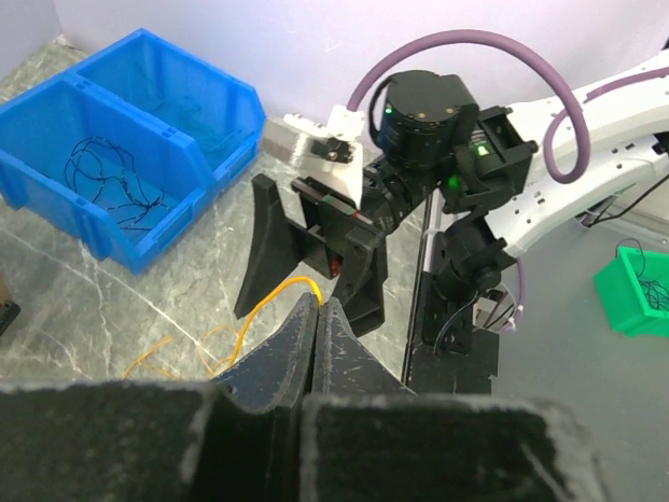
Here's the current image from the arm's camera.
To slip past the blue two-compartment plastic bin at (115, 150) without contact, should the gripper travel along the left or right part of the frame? right
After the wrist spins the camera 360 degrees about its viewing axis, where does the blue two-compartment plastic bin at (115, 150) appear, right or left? left
